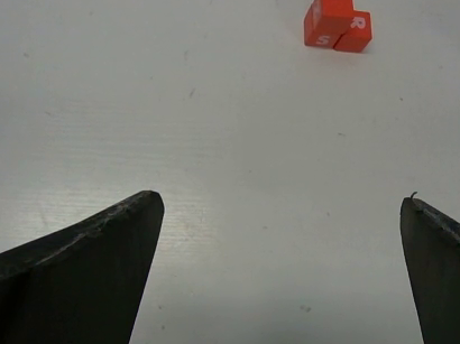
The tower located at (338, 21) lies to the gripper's right.
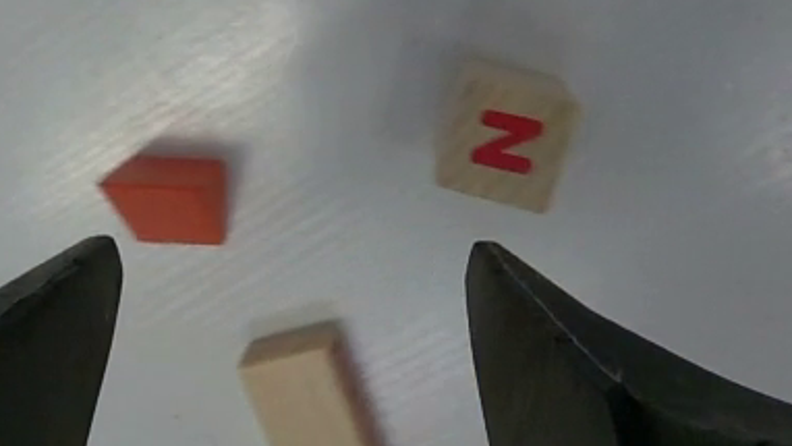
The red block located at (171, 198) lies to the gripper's left.
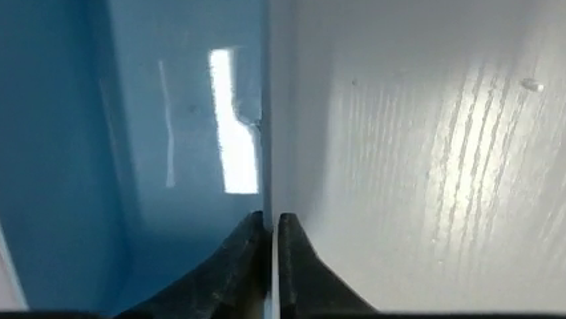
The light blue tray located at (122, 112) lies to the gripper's left.
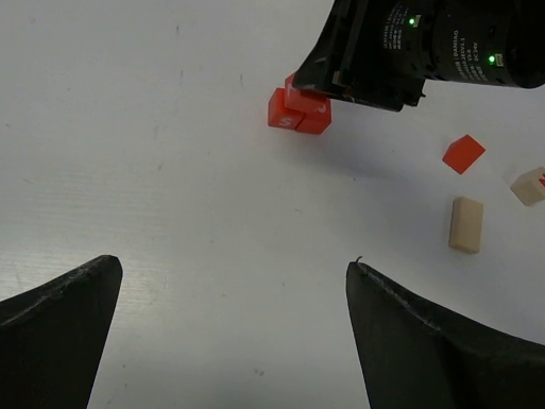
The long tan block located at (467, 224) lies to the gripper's right.
